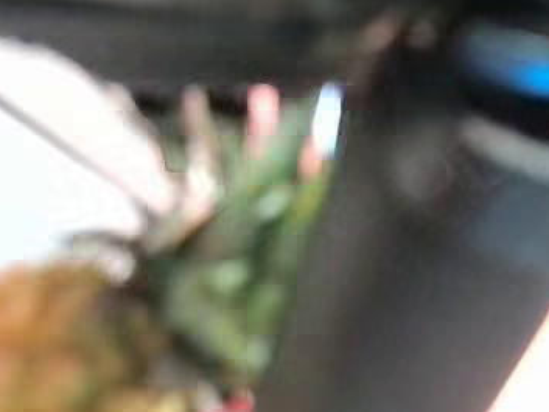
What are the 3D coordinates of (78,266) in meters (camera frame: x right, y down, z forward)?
(-0.055, 0.017, 0.131)

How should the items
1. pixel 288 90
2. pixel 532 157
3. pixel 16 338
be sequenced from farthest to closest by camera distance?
pixel 16 338 > pixel 288 90 > pixel 532 157

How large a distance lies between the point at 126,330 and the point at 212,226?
37 mm

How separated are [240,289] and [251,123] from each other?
0.047 m

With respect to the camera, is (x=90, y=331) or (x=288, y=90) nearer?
(x=288, y=90)

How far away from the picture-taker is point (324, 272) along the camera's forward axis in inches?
2.86

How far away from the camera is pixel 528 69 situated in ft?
0.205

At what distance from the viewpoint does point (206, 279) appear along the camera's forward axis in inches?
5.06

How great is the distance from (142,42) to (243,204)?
76 mm

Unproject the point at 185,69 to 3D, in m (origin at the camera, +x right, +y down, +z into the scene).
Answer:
(-0.013, -0.020, 0.070)

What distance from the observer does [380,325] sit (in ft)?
0.217

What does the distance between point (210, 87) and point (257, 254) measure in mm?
63

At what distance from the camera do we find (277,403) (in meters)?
0.081

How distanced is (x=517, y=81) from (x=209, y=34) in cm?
4.1

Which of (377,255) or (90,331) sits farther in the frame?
(90,331)

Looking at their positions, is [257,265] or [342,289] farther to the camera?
[257,265]

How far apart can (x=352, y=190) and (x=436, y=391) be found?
3.1 centimetres

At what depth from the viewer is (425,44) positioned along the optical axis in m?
0.062

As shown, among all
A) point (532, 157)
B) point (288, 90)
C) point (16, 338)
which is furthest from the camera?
point (16, 338)

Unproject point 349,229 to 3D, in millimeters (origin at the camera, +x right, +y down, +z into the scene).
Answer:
(11, 3, 67)

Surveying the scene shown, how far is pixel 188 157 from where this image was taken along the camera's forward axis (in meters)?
0.139

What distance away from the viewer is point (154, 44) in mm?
63

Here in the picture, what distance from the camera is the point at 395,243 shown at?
0.201 feet
